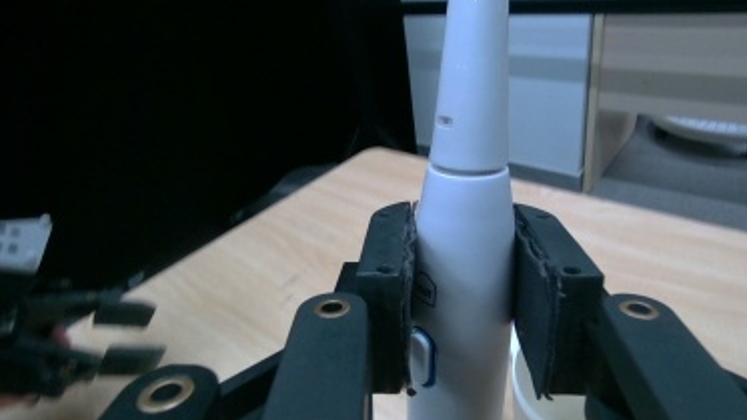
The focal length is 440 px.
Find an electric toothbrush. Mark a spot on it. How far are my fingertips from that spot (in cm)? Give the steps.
Where the fingertips would meet: pixel (458, 237), depth ≈ 11.2 cm
Electric toothbrush: pixel (463, 209), depth ≈ 8.7 cm
Ahead = object depth - fingertip depth = 8.7 - 11.2 = -2.5 cm
Right of the fingertips ≈ -0.1 cm
Down from the fingertips ≈ -0.7 cm
Total distance = √(ahead² + right² + down²) = √((-2.5)² + (-0.1)² + (-0.7)²) = 2.6 cm
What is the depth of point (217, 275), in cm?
47.3
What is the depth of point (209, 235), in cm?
132.4
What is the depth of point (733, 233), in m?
0.419
